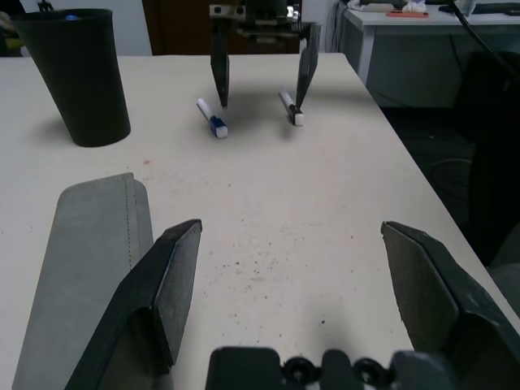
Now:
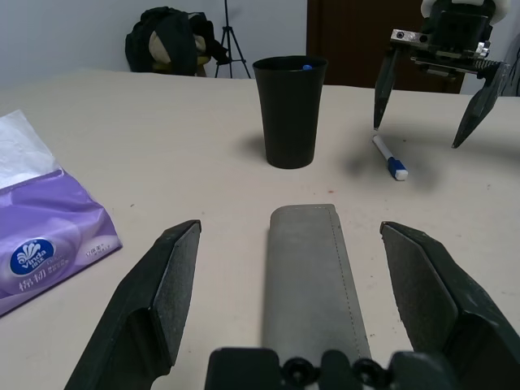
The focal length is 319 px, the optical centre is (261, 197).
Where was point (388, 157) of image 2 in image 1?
[210, 116]
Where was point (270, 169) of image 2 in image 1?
[76, 150]
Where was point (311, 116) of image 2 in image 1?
[108, 79]
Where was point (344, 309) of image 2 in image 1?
hidden
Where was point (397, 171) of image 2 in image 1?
[217, 129]
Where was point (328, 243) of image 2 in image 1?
[119, 217]
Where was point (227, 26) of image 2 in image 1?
[45, 1]
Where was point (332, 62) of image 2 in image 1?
[180, 41]
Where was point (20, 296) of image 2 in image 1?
out of view
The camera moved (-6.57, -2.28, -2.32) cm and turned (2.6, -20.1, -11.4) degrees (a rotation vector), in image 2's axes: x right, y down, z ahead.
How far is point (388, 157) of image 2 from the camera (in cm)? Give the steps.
In image 1: (210, 116)
Lens distortion: small
Corrected for the turn = (210, 116) rotated by (-2.6, 20.1, 11.4) degrees = (338, 133)
Parallax in x = 338 − 388 = -50 px
Pixels from centre = 338 − 261 = 77 px
Depth = (focal length × move right − pixels from centre × move ahead) / parallax = (319 × (-6.57) − 77 × (-2.32)) / (-50) = (-2095.83 − (-178.64)) / (-50) = -1917.19 / (-50) = 38.3 cm
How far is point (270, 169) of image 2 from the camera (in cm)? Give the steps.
In image 1: (76, 150)
Lens distortion: small
Corrected for the turn = (76, 150) rotated by (-2.6, 20.1, 11.4) degrees = (214, 148)
Parallax in x = 214 − 270 = -56 px
Pixels from centre = 214 − 261 = -47 px
Depth = (focal length × move right − pixels from centre × move ahead) / parallax = (319 × (-6.57) − (-47) × (-2.32)) / (-56) = (-2095.83 − 109.04) / (-56) = -2204.87 / (-56) = 39.4 cm
